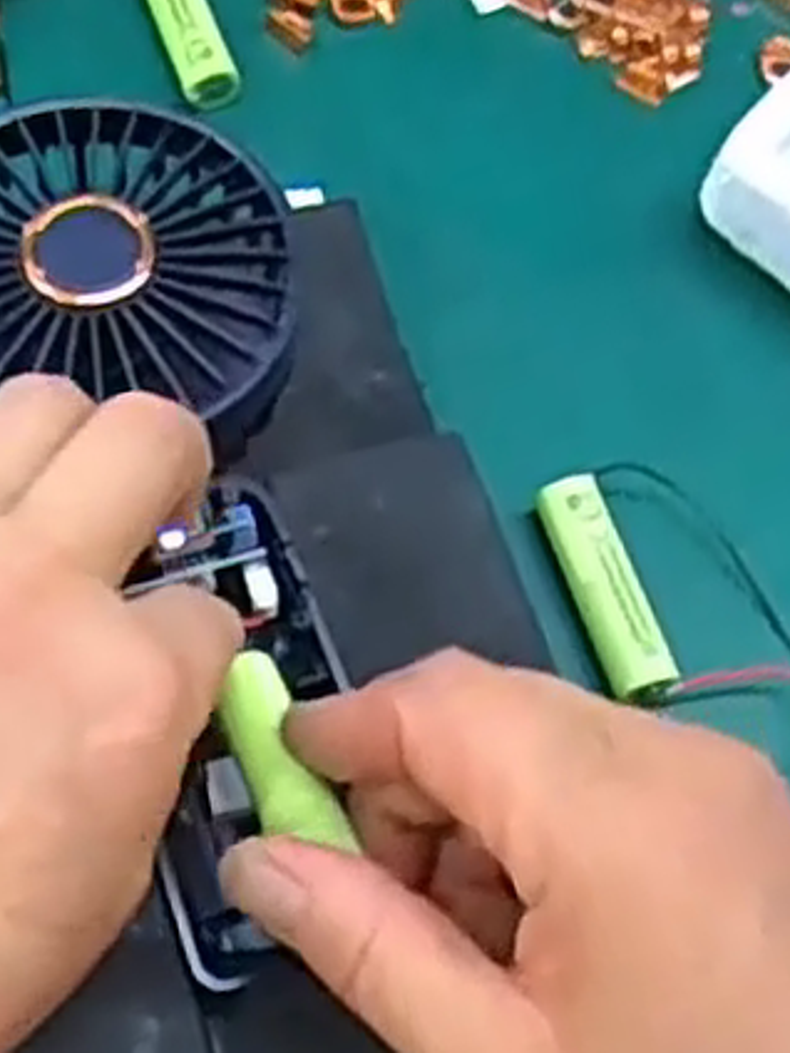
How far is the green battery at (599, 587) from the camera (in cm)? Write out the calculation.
Opposite edges: (558, 478), (649, 692)
True span: about 5.0 cm
Apparent span = sqrt((649 - 558)^2 + (692 - 478)^2) = 233 px
Focal length: about 1660 px
Distance from the camera = focal length * true span / apparent span = 1660 * 5.0 / 233 = 35.6 cm
